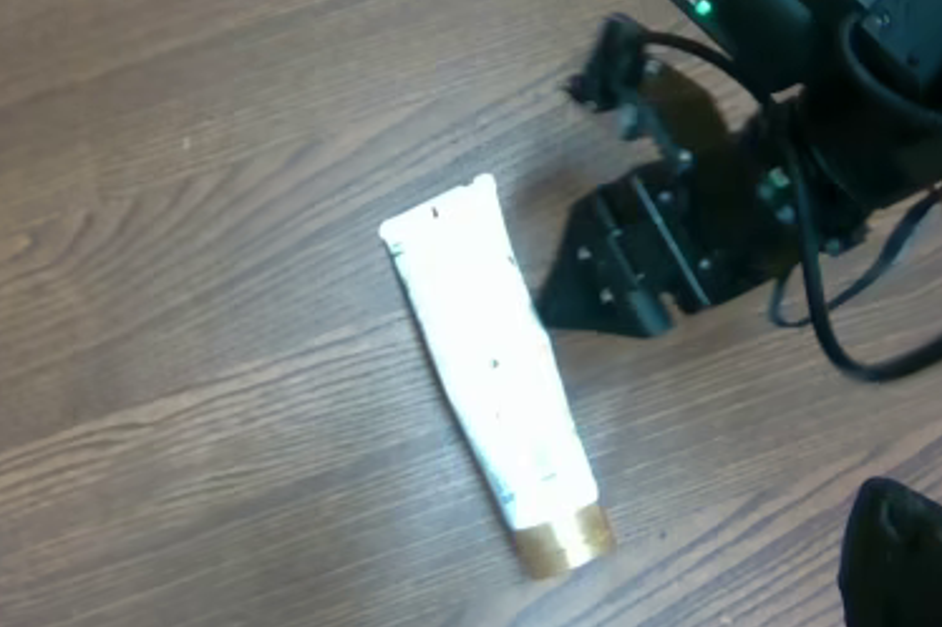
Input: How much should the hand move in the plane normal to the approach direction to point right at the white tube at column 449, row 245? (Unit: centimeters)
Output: right: 3.0, down: 14.4
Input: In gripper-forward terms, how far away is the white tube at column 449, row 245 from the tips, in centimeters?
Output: 35.9
